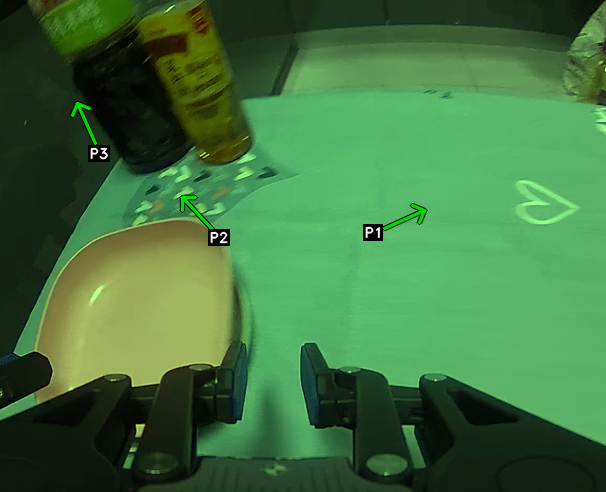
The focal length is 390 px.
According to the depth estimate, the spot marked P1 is 26 centimetres from the camera.
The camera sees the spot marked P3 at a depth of 45 centimetres.
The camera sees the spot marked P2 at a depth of 32 centimetres.
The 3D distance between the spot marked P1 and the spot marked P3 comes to 47 centimetres.
